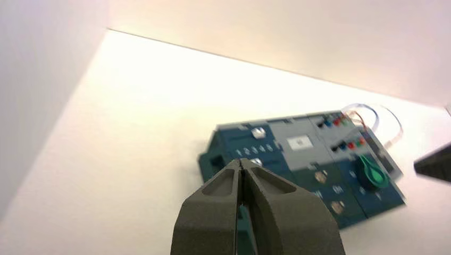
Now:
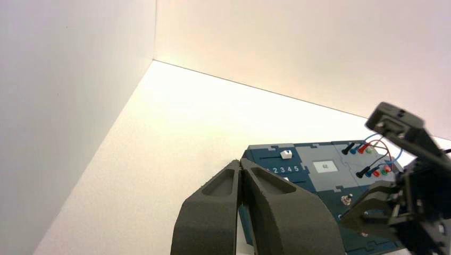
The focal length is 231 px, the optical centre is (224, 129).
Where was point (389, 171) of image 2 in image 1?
[364, 142]
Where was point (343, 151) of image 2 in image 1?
[318, 125]
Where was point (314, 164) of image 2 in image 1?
[288, 141]
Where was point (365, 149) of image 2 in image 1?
[341, 121]
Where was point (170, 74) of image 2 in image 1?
[131, 45]
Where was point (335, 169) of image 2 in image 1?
[310, 145]
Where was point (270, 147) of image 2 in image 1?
[241, 125]
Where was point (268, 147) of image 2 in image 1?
[239, 126]
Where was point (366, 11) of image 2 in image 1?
out of view
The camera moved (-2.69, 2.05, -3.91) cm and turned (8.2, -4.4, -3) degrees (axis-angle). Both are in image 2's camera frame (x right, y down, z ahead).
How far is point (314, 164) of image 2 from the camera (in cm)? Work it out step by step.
Same point in image 1: (288, 141)
Lens distortion: small
Corrected for the turn = (288, 141) rotated by (-8.2, 4.4, 3) degrees = (307, 179)
Parallax in y = 179 − 164 = 15 px
Pixels from centre = 179 − 129 = 50 px
Depth = (focal length × move down − pixels from centre × move ahead) / parallax = (231 × 2.05 − 50 × (-3.91)) / 15 = (473.55 − (-195.5)) / 15 = 669.05 / 15 = 44.6 cm
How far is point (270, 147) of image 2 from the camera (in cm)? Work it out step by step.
Same point in image 1: (241, 125)
Lens distortion: small
Corrected for the turn = (241, 125) rotated by (-8.2, 4.4, 3) degrees = (259, 160)
Parallax in y = 160 − 147 = 13 px
Pixels from centre = 160 − 129 = 31 px
Depth = (focal length × move down − pixels from centre × move ahead) / parallax = (231 × 2.05 − 31 × (-3.91)) / 13 = (473.55 − (-121.21)) / 13 = 594.76 / 13 = 45.8 cm
